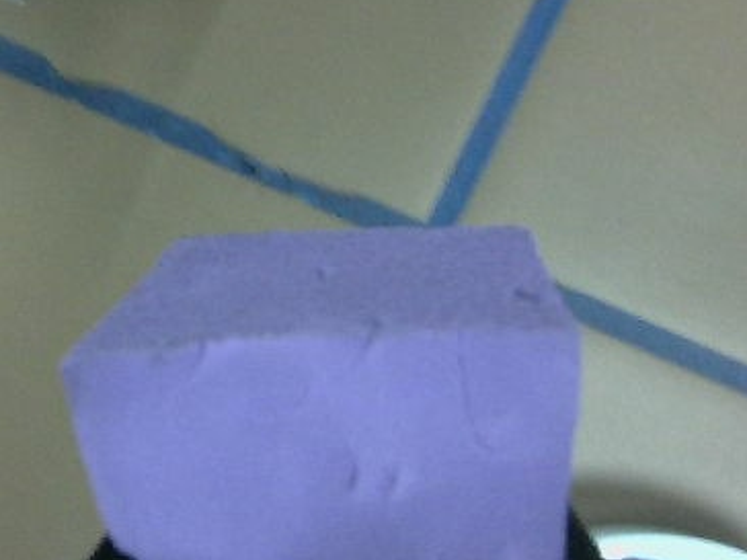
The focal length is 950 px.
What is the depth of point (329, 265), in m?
0.135
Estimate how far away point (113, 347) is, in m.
0.116
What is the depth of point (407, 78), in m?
0.307
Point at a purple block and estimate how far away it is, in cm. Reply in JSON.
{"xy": [329, 448], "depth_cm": 11.6}
